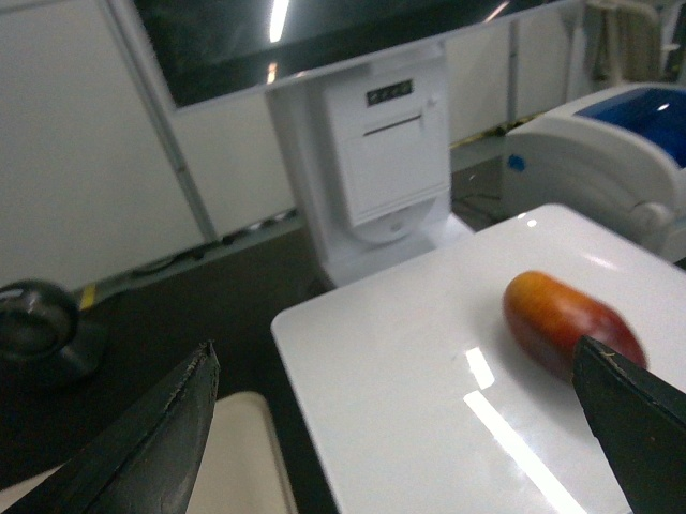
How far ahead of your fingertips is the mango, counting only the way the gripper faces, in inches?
In the pointing direction, the distance still to close between the jaws and the mango is 6.4 in.
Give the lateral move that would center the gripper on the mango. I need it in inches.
The side offset from the fingertips to the mango works out to 5.4 in right.
